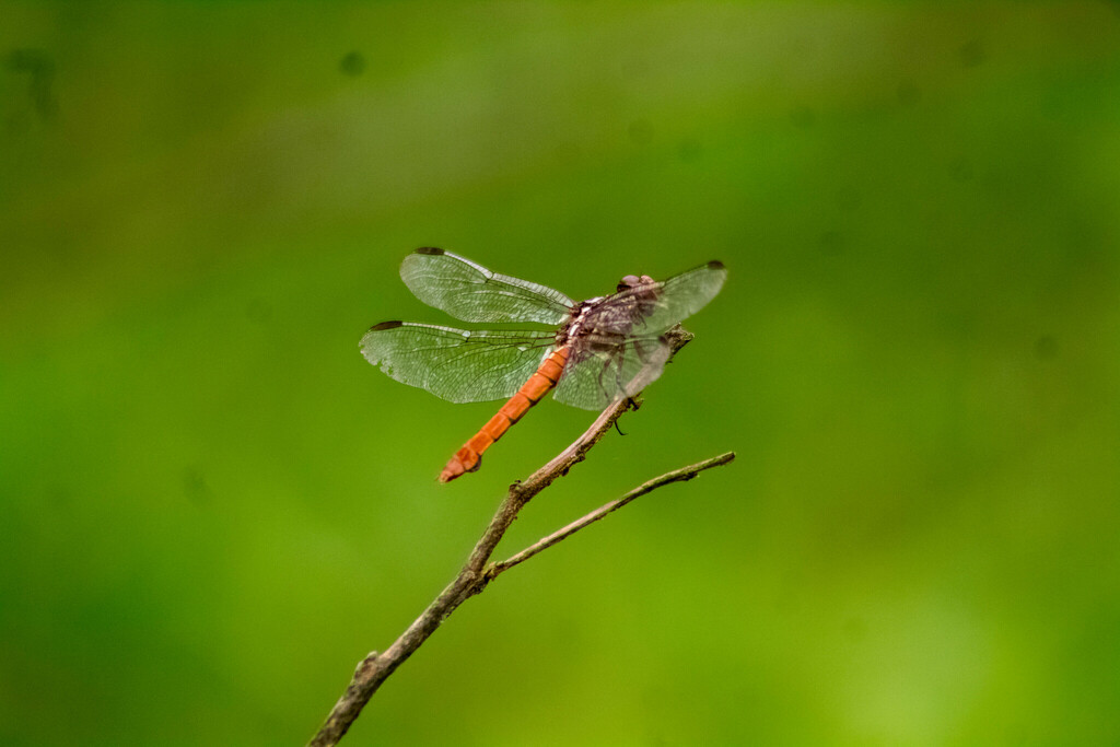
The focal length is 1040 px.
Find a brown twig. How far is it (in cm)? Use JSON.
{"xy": [605, 510], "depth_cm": 17.9}
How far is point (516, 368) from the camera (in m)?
0.252
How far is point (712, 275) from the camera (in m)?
0.229
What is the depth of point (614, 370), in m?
0.229
